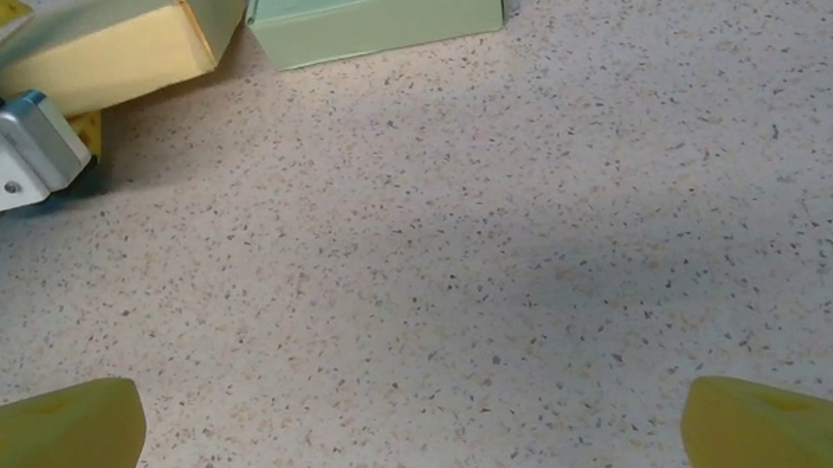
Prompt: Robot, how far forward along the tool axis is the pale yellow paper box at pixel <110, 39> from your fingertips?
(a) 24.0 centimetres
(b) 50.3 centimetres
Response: a

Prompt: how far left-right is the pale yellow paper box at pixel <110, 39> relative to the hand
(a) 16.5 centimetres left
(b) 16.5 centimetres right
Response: a

